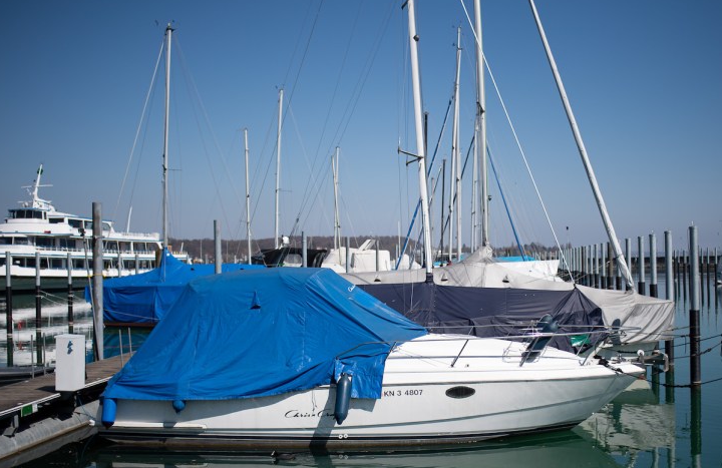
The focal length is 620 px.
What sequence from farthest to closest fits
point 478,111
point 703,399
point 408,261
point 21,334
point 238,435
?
point 408,261 > point 21,334 > point 478,111 > point 703,399 > point 238,435

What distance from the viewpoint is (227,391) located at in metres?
9.25

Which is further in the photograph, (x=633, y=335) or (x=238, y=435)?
(x=633, y=335)

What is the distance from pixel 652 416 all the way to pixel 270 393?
26.3ft

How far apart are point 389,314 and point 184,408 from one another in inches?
151

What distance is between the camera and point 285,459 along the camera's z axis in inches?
380

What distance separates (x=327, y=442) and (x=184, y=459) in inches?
93.3

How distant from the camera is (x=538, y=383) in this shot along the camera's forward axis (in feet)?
30.2

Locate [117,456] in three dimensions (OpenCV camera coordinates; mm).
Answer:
(-3993, 3670, 10367)

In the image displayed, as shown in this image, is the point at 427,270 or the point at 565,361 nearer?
the point at 565,361

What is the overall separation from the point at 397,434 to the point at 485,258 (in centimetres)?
1040

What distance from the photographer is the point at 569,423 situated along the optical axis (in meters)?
9.80

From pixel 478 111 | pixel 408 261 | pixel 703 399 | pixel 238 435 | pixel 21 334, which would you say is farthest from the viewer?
pixel 408 261

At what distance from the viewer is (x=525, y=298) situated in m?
15.5

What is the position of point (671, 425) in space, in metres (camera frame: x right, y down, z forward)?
(5.94, 3.67, 11.52)

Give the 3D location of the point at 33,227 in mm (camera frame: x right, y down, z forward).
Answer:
(-28183, -478, 55196)

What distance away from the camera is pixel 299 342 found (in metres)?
9.49

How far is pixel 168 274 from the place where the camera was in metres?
26.9

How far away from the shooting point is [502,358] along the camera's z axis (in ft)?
32.2

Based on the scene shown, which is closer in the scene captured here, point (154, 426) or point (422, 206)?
point (154, 426)

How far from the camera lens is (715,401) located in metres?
13.1

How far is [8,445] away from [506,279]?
1224 cm

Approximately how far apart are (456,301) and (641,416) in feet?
16.0
